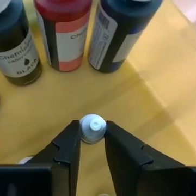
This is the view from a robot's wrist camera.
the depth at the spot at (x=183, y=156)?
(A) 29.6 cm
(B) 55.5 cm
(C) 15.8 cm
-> C
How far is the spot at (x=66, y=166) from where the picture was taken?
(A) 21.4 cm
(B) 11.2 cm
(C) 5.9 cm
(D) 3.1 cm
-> C
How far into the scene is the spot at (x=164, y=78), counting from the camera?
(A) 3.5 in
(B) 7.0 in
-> B
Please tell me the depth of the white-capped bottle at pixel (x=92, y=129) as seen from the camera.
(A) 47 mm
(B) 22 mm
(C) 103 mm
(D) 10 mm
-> C
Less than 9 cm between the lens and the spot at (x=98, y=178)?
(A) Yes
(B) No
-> B
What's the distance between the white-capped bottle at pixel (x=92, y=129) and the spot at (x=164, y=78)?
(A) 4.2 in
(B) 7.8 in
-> A
